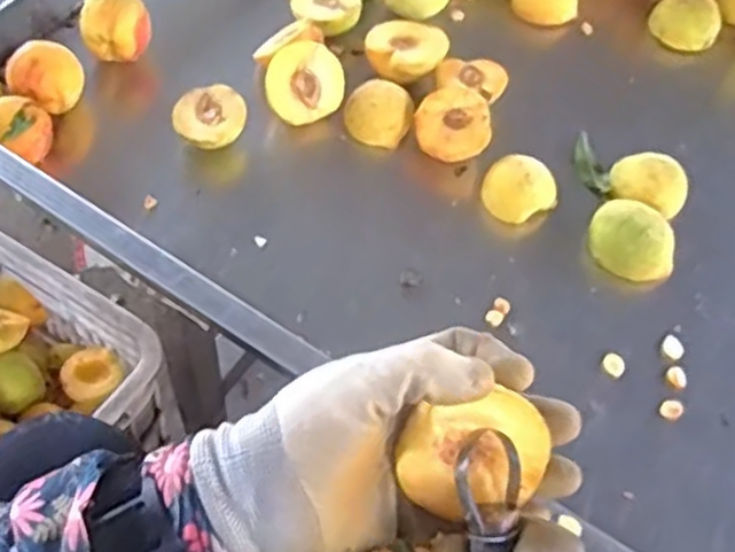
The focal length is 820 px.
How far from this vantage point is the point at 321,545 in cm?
32.2

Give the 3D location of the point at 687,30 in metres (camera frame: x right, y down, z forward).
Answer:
(0.279, -0.216, 0.783)

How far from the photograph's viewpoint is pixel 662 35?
0.789 m

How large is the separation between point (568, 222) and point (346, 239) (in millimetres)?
172

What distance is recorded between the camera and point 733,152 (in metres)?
0.716

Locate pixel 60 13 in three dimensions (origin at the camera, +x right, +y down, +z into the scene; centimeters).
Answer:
(-27.6, -23.2, 71.4)

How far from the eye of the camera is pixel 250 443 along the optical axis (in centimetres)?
31.3

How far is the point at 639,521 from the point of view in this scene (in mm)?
524

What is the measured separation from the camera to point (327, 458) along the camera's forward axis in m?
0.311

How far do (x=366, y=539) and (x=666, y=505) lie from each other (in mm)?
275

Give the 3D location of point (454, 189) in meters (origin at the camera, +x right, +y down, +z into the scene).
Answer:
(0.065, -0.066, 0.665)

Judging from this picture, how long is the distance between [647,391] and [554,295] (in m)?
0.093

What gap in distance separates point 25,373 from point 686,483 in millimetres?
553

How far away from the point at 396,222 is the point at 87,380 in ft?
1.068

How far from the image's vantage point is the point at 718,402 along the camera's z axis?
58.2 centimetres

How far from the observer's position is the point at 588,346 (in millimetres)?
594

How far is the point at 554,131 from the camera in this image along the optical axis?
2.327 ft

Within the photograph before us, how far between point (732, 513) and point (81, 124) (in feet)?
1.879
